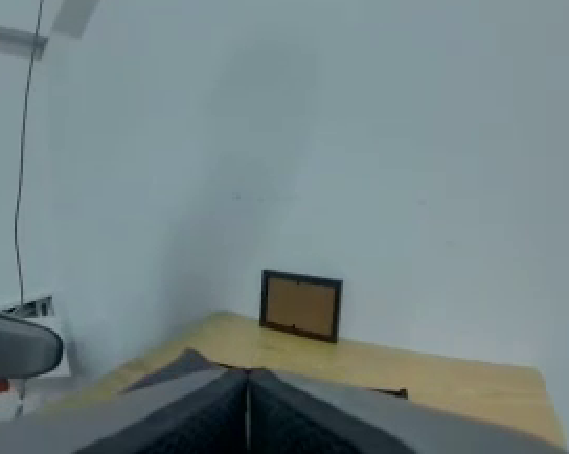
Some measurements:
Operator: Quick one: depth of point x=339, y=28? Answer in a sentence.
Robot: The distance between the lens and point x=339, y=28 is 47.4 cm.
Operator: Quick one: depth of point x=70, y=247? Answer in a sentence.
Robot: The distance between the lens and point x=70, y=247 is 87.4 cm.
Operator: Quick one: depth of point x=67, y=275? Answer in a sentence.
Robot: The distance between the lens and point x=67, y=275 is 87.7 cm.
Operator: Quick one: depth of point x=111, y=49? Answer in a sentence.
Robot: The distance between the lens and point x=111, y=49 is 71.7 cm.
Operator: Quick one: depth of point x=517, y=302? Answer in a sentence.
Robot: The distance between the lens and point x=517, y=302 is 41.8 cm.
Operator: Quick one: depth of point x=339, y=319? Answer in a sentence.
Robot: The distance between the lens and point x=339, y=319 is 54.3 cm.
